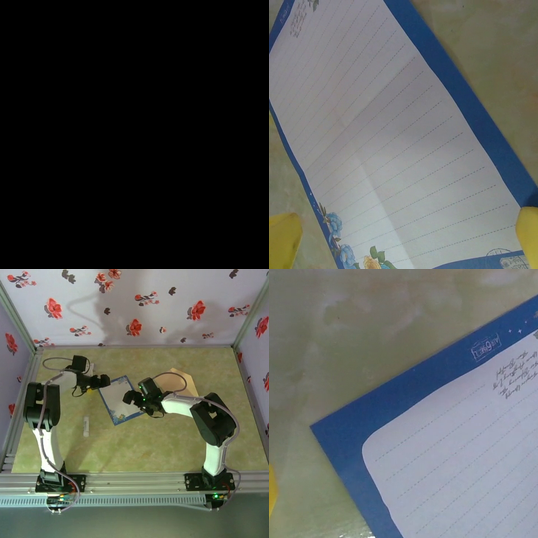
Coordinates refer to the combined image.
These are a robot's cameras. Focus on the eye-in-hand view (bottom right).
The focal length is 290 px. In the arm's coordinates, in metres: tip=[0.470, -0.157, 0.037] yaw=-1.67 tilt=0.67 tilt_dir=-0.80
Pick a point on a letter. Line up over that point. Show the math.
Letter: pixel (496, 443)
Where the gripper would land: (394, 444)
Gap right in the image ≈ 0.053 m
Gap up in the image ≈ -0.006 m
Image right, in the arm's axes = (cos(yaw), sin(yaw)) = (cos(-1.67), sin(-1.67)) = (-0.099, -0.995)
Image up, in the arm's axes = (-sin(yaw), cos(yaw)) = (0.995, -0.099)
Move = gap right × image right + gap up × image up = 0.053 × (-0.099, -0.995) + (-0.006) × (0.995, -0.099) = (-0.011, -0.052) m
New position = tip + move = (0.470, -0.157) + (-0.011, -0.052) = (0.459, -0.209) m
Distance to move = √((-0.011)² + (-0.052)²) = 0.053 m
Lined up already (within 0.02 m)? 0.053 ≥ 0.02, so no
